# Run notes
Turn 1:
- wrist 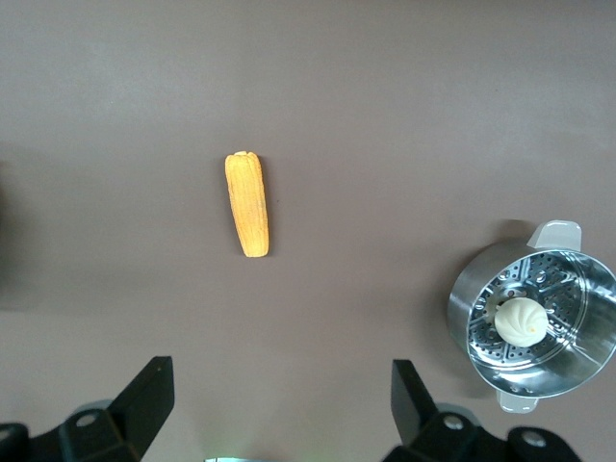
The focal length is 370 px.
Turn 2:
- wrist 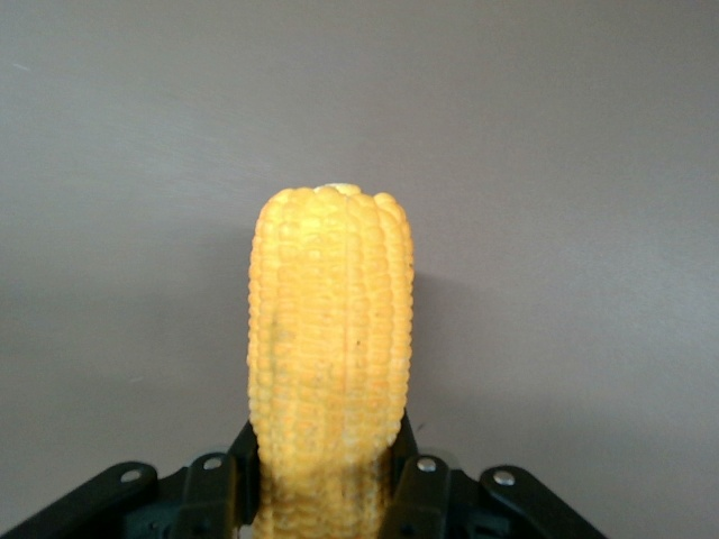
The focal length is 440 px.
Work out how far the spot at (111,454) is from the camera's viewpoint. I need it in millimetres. 220 millimeters.
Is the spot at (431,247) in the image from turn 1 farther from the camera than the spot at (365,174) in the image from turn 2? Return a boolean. True
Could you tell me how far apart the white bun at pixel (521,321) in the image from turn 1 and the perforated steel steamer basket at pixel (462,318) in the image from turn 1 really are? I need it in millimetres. 101 millimeters.
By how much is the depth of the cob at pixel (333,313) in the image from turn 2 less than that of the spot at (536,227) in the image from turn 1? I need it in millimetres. 474 millimeters.
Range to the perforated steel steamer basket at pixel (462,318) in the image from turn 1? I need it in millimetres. 561 millimeters.
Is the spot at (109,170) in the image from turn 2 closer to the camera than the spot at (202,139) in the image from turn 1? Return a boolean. True
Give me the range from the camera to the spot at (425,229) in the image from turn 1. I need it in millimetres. 592 millimeters.
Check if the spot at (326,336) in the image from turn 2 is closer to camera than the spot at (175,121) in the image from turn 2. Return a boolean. True
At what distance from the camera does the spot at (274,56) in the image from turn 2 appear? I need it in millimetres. 228 millimeters.
